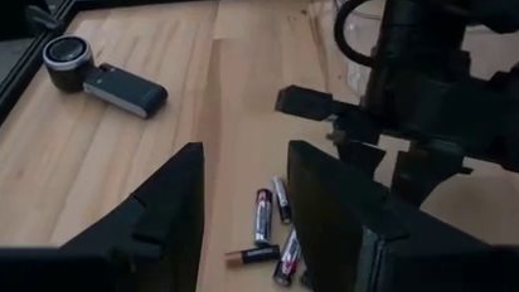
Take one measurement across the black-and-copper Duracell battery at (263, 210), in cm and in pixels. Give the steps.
True span ≈ 4.9 cm
Edge pixels: (263, 189), (263, 246)
Apparent span = 246 - 189 = 57 px
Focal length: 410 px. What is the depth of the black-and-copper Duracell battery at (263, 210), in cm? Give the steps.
Distance = focal length * true span / apparent span = 410 * 4.9 / 57 = 35.2 cm
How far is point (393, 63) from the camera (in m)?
0.273
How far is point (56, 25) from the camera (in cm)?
62.7
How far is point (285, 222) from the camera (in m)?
0.337
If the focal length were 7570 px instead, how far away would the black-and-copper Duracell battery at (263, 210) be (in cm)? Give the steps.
Distance = focal length * true span / apparent span = 7570 * 4.9 / 57 = 650.8 cm
